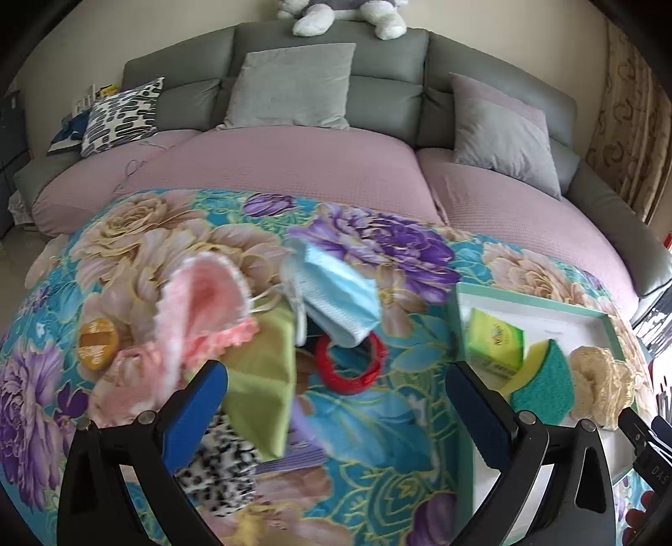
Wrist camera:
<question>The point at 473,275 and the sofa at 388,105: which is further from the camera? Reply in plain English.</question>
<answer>It's the sofa at 388,105.</answer>
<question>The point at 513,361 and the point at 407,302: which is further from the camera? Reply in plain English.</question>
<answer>It's the point at 407,302.</answer>
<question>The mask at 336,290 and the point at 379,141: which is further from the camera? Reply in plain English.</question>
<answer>It's the point at 379,141.</answer>
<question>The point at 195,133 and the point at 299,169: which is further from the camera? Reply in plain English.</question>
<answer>It's the point at 195,133.</answer>
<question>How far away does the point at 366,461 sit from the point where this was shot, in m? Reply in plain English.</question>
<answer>0.147m.</answer>
